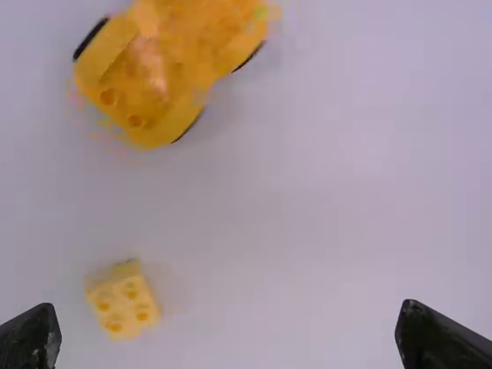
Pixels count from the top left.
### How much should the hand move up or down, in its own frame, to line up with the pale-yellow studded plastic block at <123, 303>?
down by 7.0 centimetres

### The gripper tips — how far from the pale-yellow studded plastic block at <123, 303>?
~12.2 centimetres

